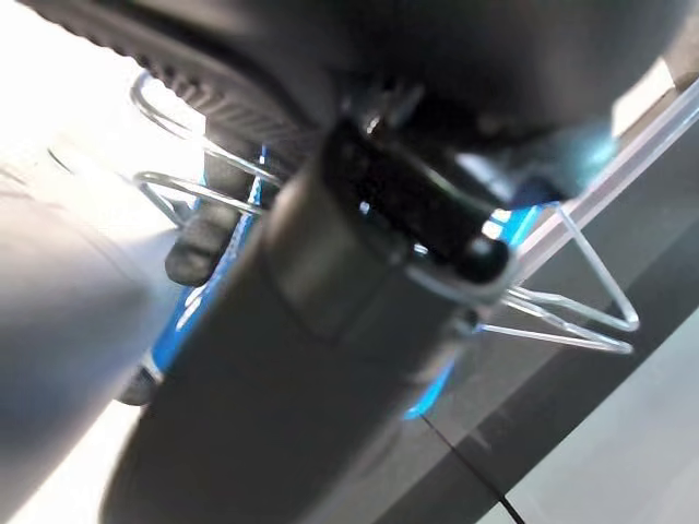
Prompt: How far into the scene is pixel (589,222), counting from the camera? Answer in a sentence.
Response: The estimated depth of pixel (589,222) from the camera is 457 mm.

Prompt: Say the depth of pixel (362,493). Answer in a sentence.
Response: The picture puts pixel (362,493) at a depth of 467 mm.

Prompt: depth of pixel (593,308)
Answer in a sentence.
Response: The estimated depth of pixel (593,308) from the camera is 485 mm.

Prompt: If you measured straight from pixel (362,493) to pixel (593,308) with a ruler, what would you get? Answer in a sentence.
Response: The distance from pixel (362,493) to pixel (593,308) is 435 mm.

